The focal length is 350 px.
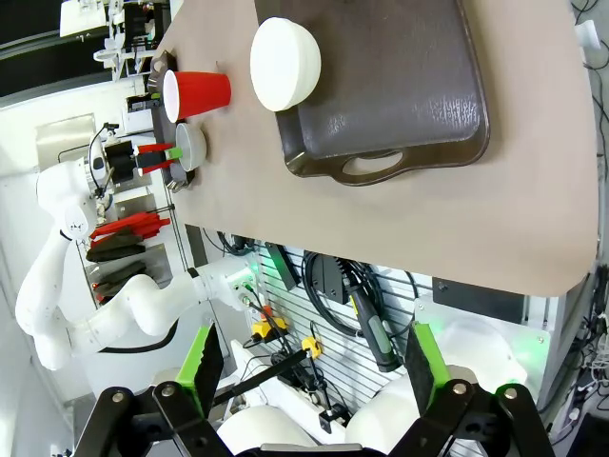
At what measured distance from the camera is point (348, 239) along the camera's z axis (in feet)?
1.441

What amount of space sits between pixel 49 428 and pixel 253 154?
169.34 inches

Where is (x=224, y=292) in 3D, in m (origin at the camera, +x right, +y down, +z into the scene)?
(-0.264, 0.176, 1.043)

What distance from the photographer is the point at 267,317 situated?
3.310 feet

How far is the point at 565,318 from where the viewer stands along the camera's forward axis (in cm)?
38.3

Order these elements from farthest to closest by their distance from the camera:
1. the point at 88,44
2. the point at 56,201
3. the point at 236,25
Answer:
1. the point at 88,44
2. the point at 56,201
3. the point at 236,25

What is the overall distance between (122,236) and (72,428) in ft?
8.765

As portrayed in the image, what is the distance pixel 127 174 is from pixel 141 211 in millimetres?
3447

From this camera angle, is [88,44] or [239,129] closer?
[239,129]

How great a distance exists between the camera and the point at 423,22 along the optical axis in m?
0.256

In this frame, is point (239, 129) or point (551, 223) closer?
point (551, 223)

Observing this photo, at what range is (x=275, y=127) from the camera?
0.501m

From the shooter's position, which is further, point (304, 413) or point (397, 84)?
point (304, 413)

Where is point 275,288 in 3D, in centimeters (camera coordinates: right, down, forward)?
(-9.9, 15.5, 100.4)

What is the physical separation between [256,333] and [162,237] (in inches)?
130.80

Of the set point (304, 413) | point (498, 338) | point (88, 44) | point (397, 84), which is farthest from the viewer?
point (88, 44)

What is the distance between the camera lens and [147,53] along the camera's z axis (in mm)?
2319

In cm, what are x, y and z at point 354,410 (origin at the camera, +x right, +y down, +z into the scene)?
(12.1, 46.8, 84.1)

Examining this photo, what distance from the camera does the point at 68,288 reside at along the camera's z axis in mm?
3253

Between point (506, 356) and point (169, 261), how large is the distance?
162.58 inches

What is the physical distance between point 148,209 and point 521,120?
4118mm

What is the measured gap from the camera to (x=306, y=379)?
942mm

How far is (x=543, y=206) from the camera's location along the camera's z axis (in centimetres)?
22.6
